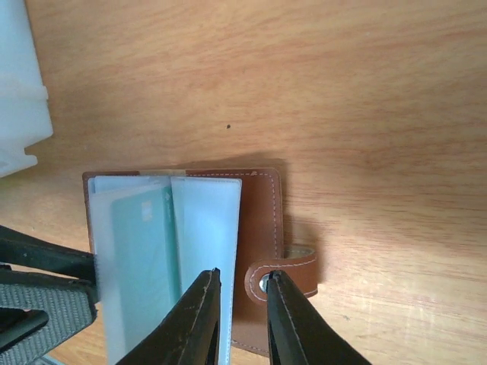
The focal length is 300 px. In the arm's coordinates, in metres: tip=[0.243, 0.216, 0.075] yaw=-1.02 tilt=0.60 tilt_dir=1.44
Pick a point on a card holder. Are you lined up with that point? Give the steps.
Card holder: pixel (262, 252)
Going straight down, the gripper lands at: (304, 236)
Error right in the picture ≈ -0.021 m
Error up in the picture ≈ -0.011 m
Picture right, in the arm's axes = (cos(yaw), sin(yaw)) = (cos(-1.02), sin(-1.02)) = (0.523, -0.852)
Picture up, in the arm's axes = (-sin(yaw), cos(yaw)) = (0.852, 0.523)
Move = error right · picture right + error up · picture up = -0.021 · (0.523, -0.852) + (-0.011) · (0.852, 0.523) = (-0.020, 0.012) m
New position = tip + move = (0.243, 0.216) + (-0.020, 0.012) = (0.223, 0.228) m
Distance to move = √((-0.020)² + 0.012²) = 0.023 m
Lined up (within 0.02 m)? 0.023 ≥ 0.02, so no
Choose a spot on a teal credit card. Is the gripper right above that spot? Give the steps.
Teal credit card: pixel (142, 217)
Going straight down, the gripper lands at: (304, 236)
Error right in the picture ≈ -0.072 m
Error up in the picture ≈ 0.010 m
Picture right, in the arm's axes = (cos(yaw), sin(yaw)) = (cos(-1.02), sin(-1.02)) = (0.523, -0.852)
Picture up, in the arm's axes = (-sin(yaw), cos(yaw)) = (0.852, 0.523)
Move = error right · picture right + error up · picture up = -0.072 · (0.523, -0.852) + 0.010 · (0.852, 0.523) = (-0.029, 0.067) m
New position = tip + move = (0.243, 0.216) + (-0.029, 0.067) = (0.214, 0.283) m
Distance to move = √((-0.029)² + 0.067²) = 0.073 m
Lined up (within 0.02 m)? 0.073 ≥ 0.02, so no
